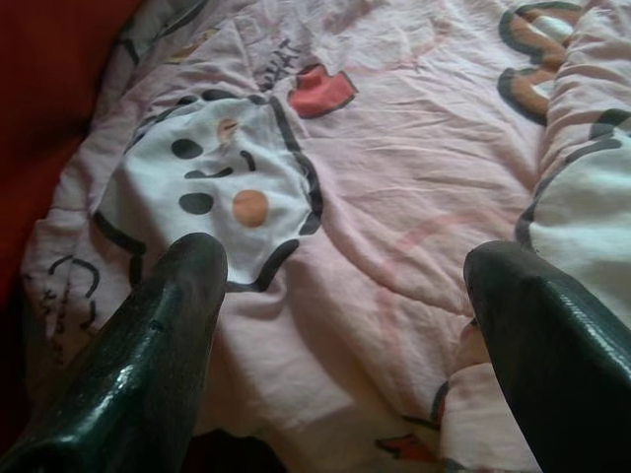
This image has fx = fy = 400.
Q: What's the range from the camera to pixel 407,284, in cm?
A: 24.3cm, roughly.
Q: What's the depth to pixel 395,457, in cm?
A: Estimated at 25.0cm.
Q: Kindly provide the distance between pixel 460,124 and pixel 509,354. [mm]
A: I get 262mm.
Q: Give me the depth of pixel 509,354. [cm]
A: The depth is 8.0cm.
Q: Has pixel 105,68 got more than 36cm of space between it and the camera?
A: yes
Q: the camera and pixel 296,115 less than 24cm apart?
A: no
